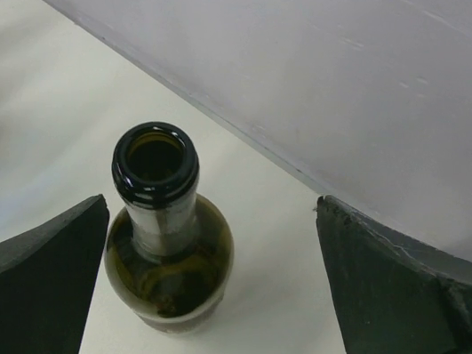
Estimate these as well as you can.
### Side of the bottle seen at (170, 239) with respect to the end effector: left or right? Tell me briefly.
Hmm, left.

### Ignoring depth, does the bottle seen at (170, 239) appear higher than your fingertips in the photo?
No.

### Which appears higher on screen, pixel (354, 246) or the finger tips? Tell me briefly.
The finger tips are higher in the camera image.

